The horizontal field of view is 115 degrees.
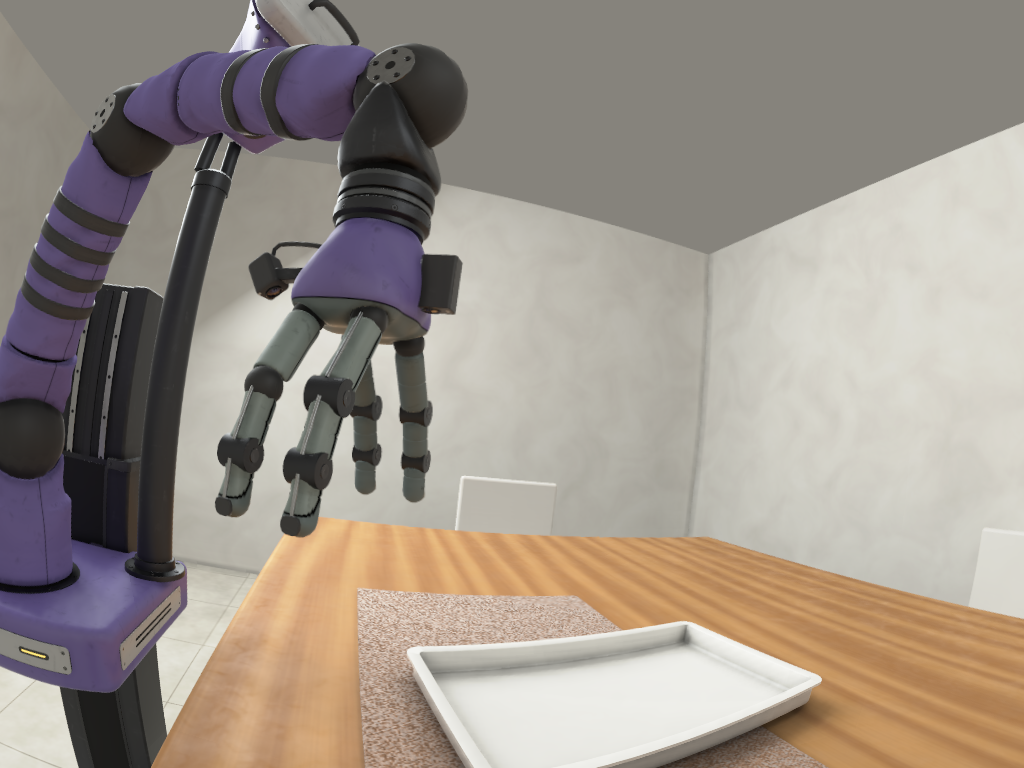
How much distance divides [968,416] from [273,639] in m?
2.656

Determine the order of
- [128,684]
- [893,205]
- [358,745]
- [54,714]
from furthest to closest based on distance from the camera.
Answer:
[893,205]
[54,714]
[128,684]
[358,745]

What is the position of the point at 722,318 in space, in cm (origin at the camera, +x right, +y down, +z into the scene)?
(160.3, -49.9, 362.9)

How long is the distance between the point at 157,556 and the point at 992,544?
2.384m

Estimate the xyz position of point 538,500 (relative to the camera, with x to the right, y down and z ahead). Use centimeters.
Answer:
(12.2, 53.4, 229.1)

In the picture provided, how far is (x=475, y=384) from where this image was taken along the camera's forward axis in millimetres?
3243

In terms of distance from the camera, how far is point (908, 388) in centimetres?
202.5

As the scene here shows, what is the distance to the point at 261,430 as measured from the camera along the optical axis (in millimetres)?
211

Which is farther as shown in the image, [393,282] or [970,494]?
[970,494]

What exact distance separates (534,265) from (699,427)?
1756 millimetres

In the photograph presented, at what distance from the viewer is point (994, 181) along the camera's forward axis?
150.1 centimetres

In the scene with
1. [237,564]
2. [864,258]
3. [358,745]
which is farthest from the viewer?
[237,564]

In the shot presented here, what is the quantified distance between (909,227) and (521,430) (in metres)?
2.673

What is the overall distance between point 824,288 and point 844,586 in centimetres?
217.0

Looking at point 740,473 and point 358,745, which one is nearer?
point 358,745

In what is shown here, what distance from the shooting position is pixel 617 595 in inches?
40.86

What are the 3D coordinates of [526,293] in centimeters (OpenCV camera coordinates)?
(9.7, -60.8, 338.3)

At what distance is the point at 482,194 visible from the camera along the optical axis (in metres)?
3.336

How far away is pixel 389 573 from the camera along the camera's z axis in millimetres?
1018

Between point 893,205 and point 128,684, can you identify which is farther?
point 893,205

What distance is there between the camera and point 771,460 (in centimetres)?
294.5

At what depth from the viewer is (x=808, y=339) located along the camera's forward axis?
2762 mm

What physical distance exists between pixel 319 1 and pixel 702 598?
4.371ft
